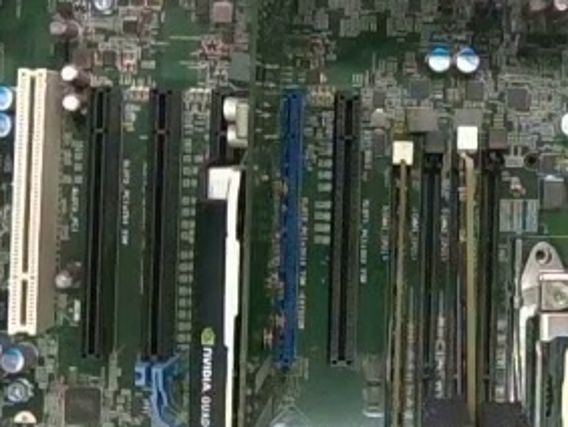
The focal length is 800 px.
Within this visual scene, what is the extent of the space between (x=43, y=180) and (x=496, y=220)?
148mm

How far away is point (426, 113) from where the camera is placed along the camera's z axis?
10.35 inches

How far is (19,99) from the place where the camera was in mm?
270

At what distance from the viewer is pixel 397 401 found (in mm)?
274

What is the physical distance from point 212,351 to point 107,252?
84 millimetres

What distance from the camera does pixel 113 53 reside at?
279 mm

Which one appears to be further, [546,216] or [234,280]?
[546,216]

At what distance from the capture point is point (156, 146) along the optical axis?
0.271m

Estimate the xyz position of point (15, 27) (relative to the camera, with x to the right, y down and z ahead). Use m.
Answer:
(-0.090, -0.064, 0.283)

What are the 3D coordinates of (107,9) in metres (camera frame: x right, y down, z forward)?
(-0.059, -0.070, 0.278)

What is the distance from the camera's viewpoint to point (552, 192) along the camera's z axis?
258mm

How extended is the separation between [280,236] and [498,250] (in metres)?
0.075

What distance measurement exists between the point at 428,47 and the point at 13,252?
0.490 ft

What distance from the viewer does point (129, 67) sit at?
0.916ft

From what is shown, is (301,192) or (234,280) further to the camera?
(301,192)

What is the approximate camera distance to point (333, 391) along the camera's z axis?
27.8cm

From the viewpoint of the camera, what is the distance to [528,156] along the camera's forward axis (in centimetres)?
26.3

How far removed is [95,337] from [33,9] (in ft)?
0.368

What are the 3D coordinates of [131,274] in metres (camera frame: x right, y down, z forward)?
(-0.050, 0.020, 0.284)

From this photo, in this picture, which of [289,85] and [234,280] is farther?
[289,85]
